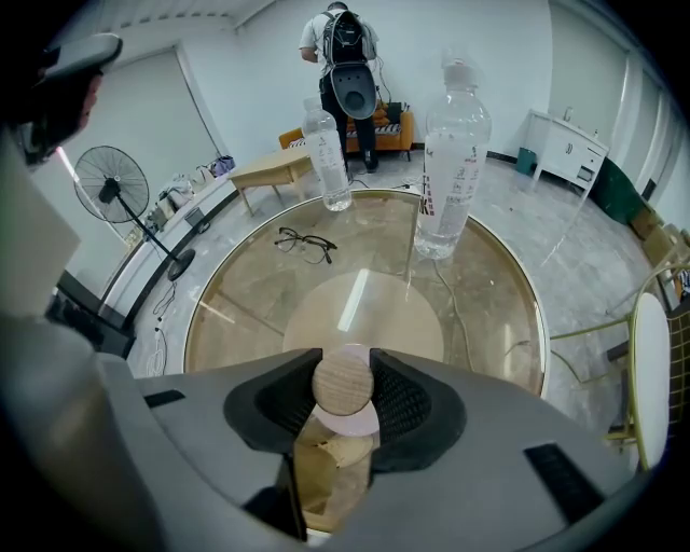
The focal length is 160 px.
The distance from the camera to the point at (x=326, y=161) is 26.5 cm.
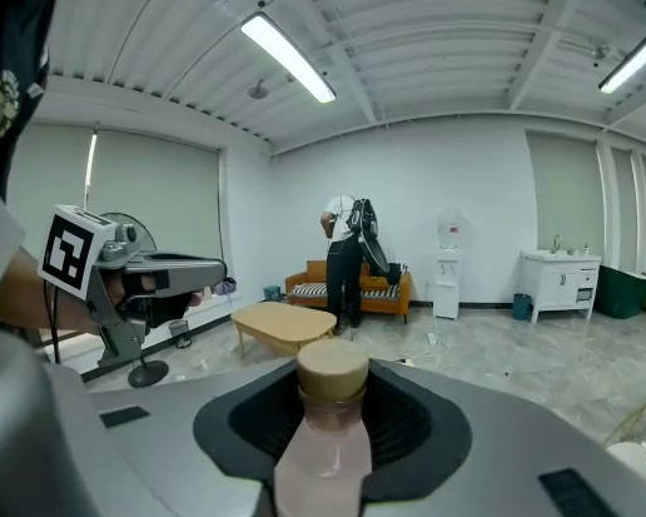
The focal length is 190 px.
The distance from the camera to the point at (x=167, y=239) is 210.5 cm.
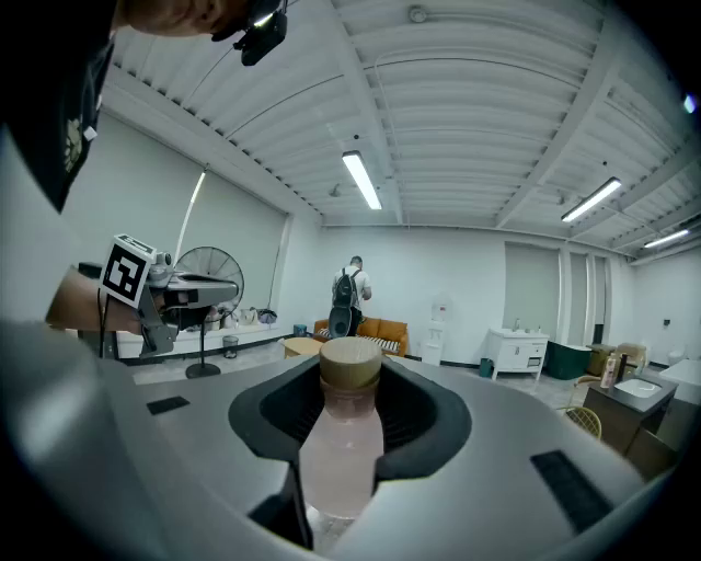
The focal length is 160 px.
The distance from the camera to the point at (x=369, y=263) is 357.2 cm.
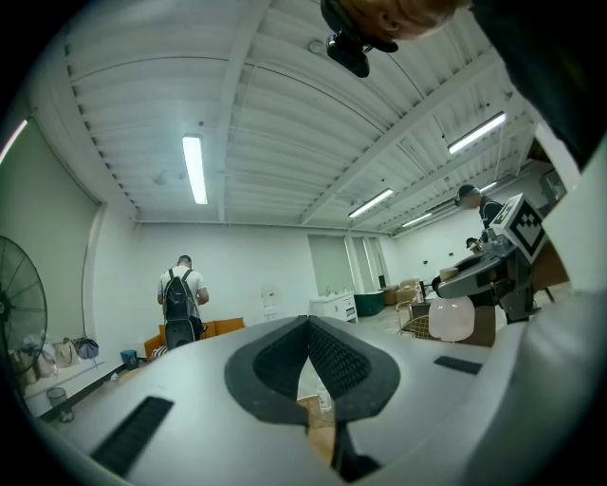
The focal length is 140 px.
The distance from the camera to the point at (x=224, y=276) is 262.3 cm.
